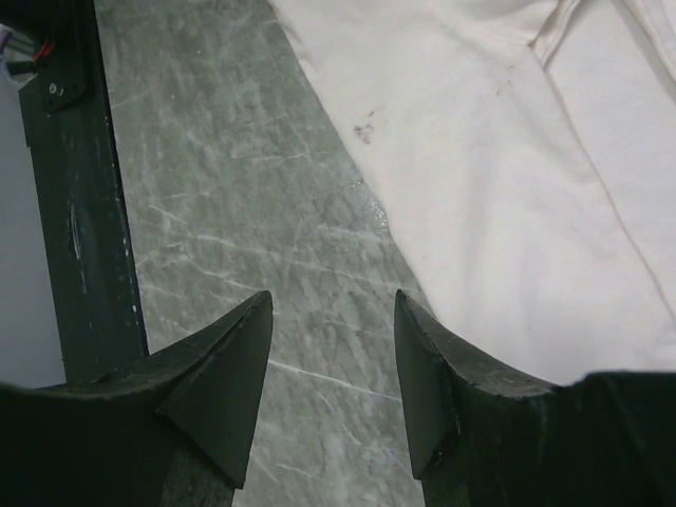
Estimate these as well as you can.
What's the 3D distance the spot at [613, 16] to the spot at [18, 70]?
Answer: 0.548 m
Find the distance between the spot at [18, 70] and the camera.
Answer: 0.443 m
Can you tell how far the spot at [613, 16] is from the camera?
Answer: 0.216 m
